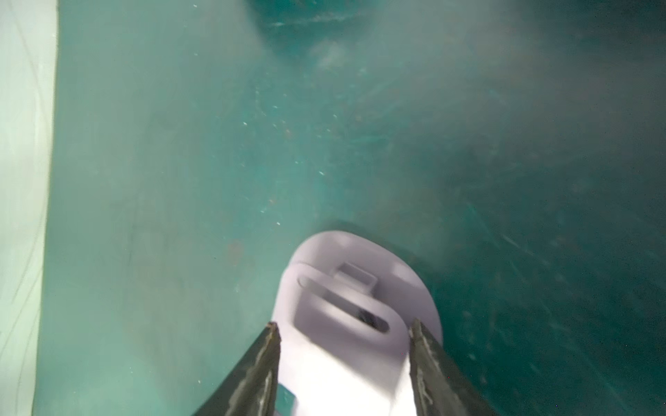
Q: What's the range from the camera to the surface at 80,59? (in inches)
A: 11.4 in
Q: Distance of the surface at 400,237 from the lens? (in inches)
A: 4.0 in
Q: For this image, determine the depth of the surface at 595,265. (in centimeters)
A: 7.2 cm
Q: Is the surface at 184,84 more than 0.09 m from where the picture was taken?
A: yep
